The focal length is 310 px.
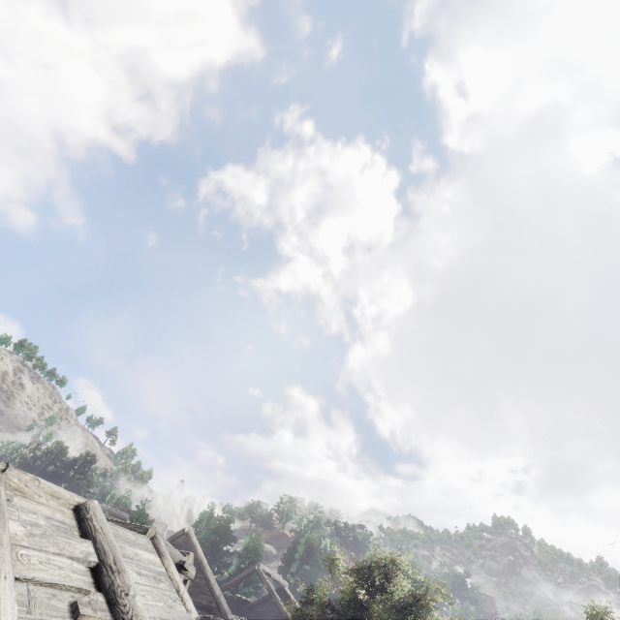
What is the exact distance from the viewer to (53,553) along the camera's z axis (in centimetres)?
531

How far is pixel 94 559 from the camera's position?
5.88 m

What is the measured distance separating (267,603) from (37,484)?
2818 centimetres

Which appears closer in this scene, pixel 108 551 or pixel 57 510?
pixel 108 551

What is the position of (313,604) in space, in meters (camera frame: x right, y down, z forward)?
(0.14, 11.92, 12.53)

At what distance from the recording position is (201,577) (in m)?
16.0

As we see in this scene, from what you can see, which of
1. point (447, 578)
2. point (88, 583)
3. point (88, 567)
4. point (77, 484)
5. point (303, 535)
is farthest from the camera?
point (447, 578)

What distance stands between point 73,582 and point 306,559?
4417 centimetres

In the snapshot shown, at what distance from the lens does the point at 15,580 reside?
4.48 metres

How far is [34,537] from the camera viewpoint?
529 centimetres

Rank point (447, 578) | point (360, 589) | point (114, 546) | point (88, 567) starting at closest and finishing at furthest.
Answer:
point (88, 567) → point (114, 546) → point (360, 589) → point (447, 578)

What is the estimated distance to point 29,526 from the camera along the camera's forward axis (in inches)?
213

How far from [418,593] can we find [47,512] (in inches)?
515

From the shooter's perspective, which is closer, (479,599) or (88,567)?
(88,567)

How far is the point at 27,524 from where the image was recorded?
5.40m

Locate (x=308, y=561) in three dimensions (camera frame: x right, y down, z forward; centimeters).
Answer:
(-18, 3193, 3938)

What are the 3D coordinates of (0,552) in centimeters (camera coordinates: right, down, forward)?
(-450, 353, 450)

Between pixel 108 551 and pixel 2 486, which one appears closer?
pixel 2 486

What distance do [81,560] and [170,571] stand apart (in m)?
2.99

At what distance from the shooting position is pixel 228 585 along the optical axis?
23.2m

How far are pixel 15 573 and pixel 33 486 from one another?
226 centimetres

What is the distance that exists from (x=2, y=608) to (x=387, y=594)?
1397 centimetres

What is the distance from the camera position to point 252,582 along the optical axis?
30.4 metres
